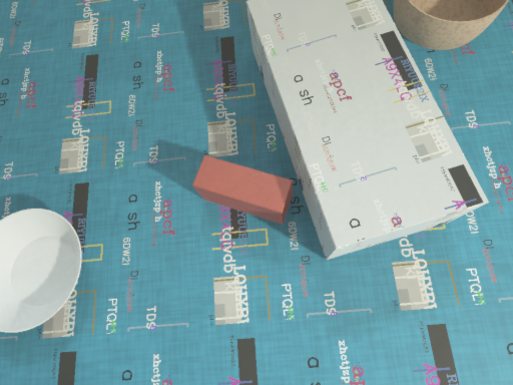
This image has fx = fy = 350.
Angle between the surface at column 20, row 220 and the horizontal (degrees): 55
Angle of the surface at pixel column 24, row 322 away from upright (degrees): 36
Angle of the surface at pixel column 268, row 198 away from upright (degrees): 90
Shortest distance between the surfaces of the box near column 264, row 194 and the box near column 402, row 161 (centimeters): 1.0
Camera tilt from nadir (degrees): 18
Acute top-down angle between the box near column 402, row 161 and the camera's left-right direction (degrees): 74
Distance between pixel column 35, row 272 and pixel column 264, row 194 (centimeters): 23.1
